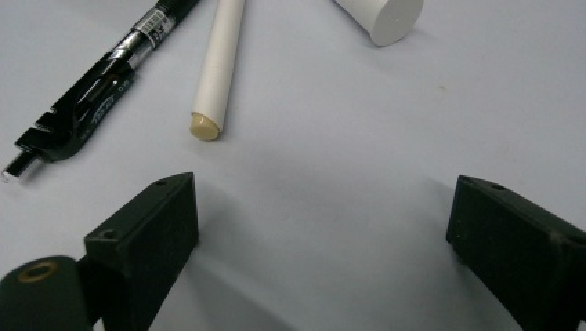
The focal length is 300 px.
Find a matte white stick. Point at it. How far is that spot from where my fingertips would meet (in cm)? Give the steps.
Where the fingertips would meet: at (316, 182), depth: about 11.2 cm
Matte white stick: at (217, 65), depth: about 12.2 cm
Forward = object depth - fingertip depth = 12.2 - 11.2 = 1.0 cm
Right of the fingertips: about -3.9 cm
Down from the fingertips: about -4.7 cm
Distance = sqrt(forward^2 + right^2 + down^2) = sqrt(1.0^2 + (-3.9)^2 + (-4.7)^2) = 6.2 cm
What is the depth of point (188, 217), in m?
0.080
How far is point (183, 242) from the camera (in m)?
0.078
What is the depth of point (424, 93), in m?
0.131
